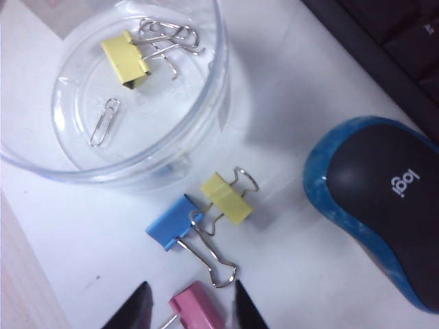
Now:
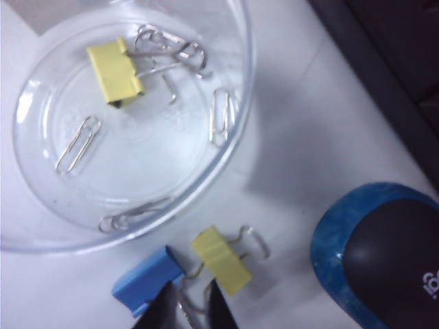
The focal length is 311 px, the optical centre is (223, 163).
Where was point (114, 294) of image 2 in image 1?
[148, 232]
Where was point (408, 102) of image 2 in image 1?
[373, 46]
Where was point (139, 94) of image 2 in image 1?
[146, 73]
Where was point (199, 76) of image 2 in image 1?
[195, 53]
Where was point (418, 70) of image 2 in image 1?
[378, 17]
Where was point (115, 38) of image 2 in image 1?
[122, 31]
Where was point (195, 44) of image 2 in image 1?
[187, 27]
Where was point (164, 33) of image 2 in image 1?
[161, 22]
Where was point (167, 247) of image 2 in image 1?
[185, 195]
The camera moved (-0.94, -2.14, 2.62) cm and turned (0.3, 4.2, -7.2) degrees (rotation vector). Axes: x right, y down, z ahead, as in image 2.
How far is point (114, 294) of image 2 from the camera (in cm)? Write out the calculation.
Same point in image 1: (148, 232)
Lens distortion: small
With the camera's turn undone = (148, 232) rotated by (-0.3, -4.2, 7.2) degrees = (115, 224)
Shift in y = 224 - 294 = -70 px
Pixels from centre = 224 - 163 = 61 px
Depth = (focal length × move down - pixels from centre × move ahead) / shift = (311 × (-2.14) - 61 × 2.62) / (-70) = (-665.54 - 159.82) / (-70) = -825.36 / (-70) = 11.8 cm
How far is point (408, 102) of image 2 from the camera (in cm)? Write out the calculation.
Same point in image 1: (373, 46)
Lens distortion: small
With the camera's turn undone = (373, 46) rotated by (-0.3, -4.2, 7.2) degrees = (358, 69)
Shift in x = 358 - 408 = -50 px
Pixels from centre = 358 - 223 = 135 px
Depth = (focal length × move right - pixels from centre × move ahead) / shift = (311 × (-0.94) - 135 × 2.62) / (-50) = (-292.34 - 353.7) / (-50) = -646.04 / (-50) = 12.9 cm
